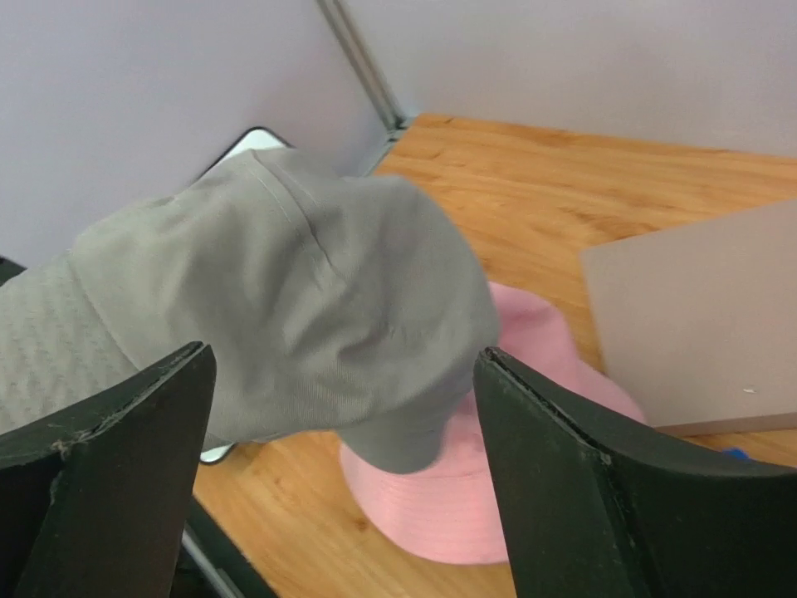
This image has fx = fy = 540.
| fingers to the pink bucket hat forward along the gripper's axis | 0.053 metres |
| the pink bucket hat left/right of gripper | right |
